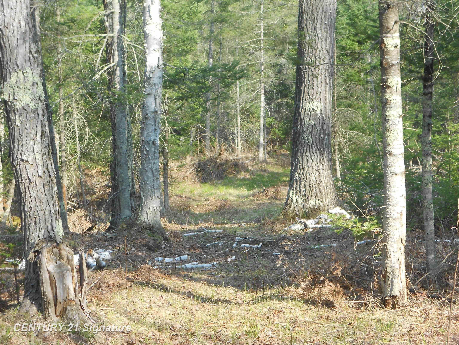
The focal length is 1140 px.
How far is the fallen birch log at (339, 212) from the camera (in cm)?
1720.0
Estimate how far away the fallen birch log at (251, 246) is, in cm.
1430.0
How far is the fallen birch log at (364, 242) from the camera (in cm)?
1460.0
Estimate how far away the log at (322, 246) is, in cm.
1440.0
